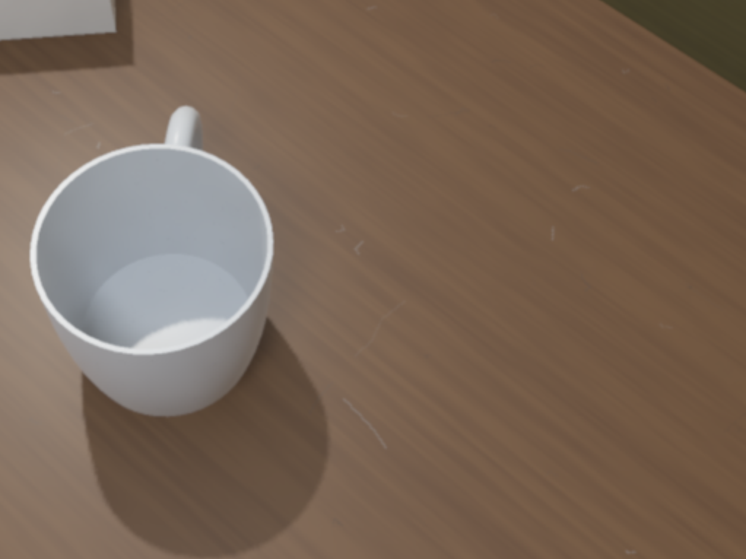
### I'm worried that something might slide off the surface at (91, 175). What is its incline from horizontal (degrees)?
89

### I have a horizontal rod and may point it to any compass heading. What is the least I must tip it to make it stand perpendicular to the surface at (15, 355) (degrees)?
90

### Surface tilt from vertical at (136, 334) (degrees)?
90

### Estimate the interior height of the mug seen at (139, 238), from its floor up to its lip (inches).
3

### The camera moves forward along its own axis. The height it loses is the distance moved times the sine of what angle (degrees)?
62

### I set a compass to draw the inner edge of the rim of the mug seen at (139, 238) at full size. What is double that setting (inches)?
3

